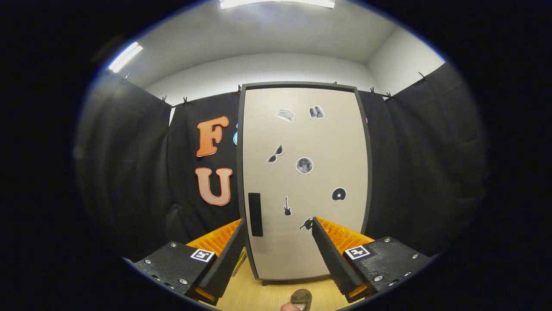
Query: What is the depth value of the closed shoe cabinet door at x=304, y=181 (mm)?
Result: Depth: 359 mm.
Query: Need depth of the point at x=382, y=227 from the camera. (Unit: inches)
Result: Roughly 30.7 in.
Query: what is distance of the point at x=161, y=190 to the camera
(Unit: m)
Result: Approximately 0.768 m.
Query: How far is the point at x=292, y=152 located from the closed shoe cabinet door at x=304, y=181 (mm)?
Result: Around 93 mm, point to point.
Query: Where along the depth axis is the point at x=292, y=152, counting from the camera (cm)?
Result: Around 36.6 cm.
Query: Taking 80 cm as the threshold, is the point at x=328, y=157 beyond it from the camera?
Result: Nope
